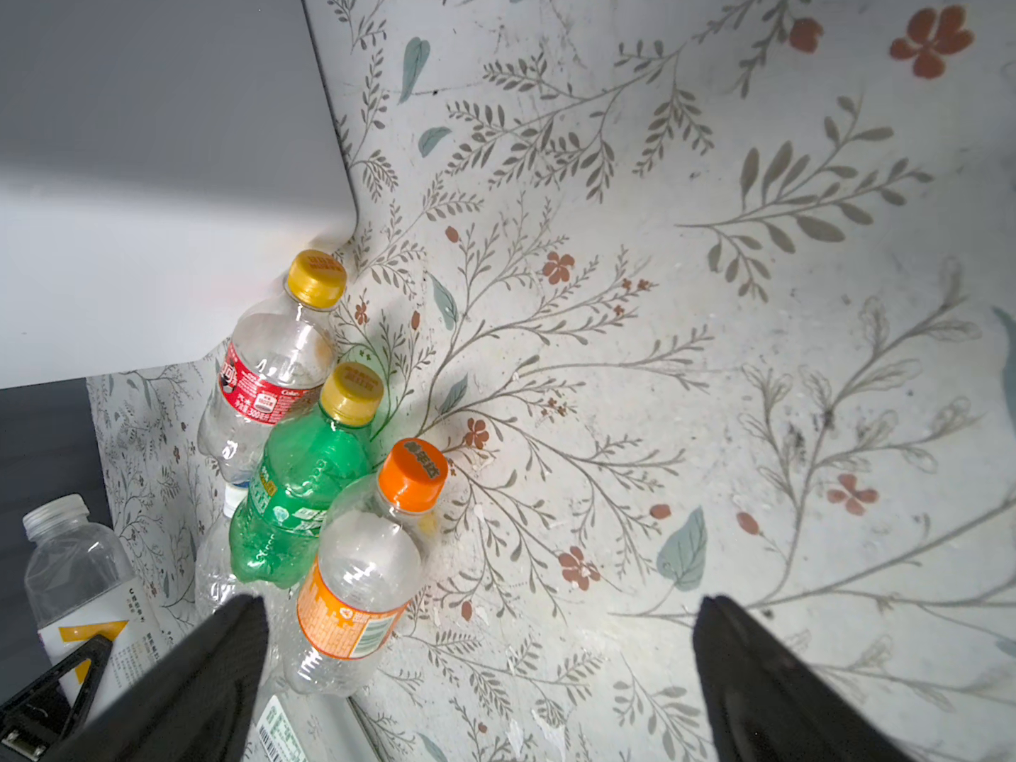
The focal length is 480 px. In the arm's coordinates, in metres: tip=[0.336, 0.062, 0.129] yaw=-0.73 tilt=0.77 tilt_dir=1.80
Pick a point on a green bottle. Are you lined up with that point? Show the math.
Green bottle: pixel (315, 458)
Spot straight below the gripper: (665, 471)
Gap right in the image ~ -0.169 m
Gap up in the image ~ -0.013 m, after correcting for the viewing angle (in raw pixels, the point is above the landing spot)
Image right, in the arm's axes = (cos(yaw), sin(yaw)) = (cos(-0.73), sin(-0.73)) = (0.745, -0.667)
Image up, in the arm's axes = (-sin(yaw), cos(yaw)) = (0.667, 0.745)
Move = gap right * image right + gap up * image up = -0.169 * (0.745, -0.667) + (-0.013) * (0.667, 0.745) = (-0.135, 0.103) m
Target = tip + move = (0.336, 0.062) + (-0.135, 0.103) = (0.201, 0.165) m
Length of the move = sqrt((-0.135)**2 + 0.103**2) = 0.170 m
Lined up (within 0.02 m)? 0.170 >= 0.02, so no
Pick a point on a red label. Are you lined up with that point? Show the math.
Red label: pixel (258, 400)
Spot straight below the gripper: (665, 471)
Gap right in the image ~ -0.215 m
Gap up in the image ~ 0.013 m
Image right, in the arm's axes = (cos(yaw), sin(yaw)) = (cos(-0.73), sin(-0.73)) = (0.745, -0.667)
Image up, in the arm's axes = (-sin(yaw), cos(yaw)) = (0.667, 0.745)
Move = gap right * image right + gap up * image up = -0.215 * (0.745, -0.667) + 0.013 * (0.667, 0.745) = (-0.152, 0.153) m
Target = tip + move = (0.336, 0.062) + (-0.152, 0.153) = (0.184, 0.215) m
Length of the move = sqrt((-0.152)**2 + 0.153**2) = 0.216 m
Lined up (within 0.02 m)? 0.216 >= 0.02, so no
